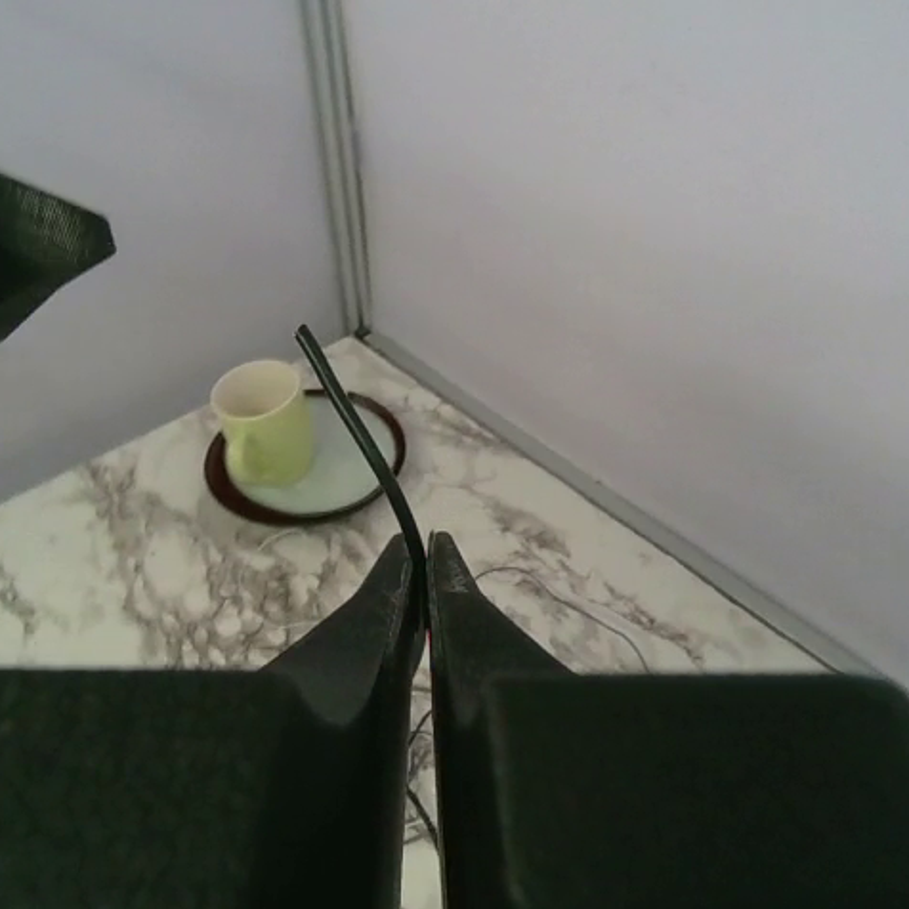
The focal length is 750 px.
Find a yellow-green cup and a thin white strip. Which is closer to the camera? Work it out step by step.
Yellow-green cup: at (260, 405), depth ~ 71.2 cm
Thin white strip: at (782, 619), depth ~ 62.9 cm
Comparison: 62.9 < 71.2
Answer: thin white strip
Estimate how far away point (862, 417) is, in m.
0.52
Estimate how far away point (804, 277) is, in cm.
50.8
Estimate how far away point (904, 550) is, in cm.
54.1
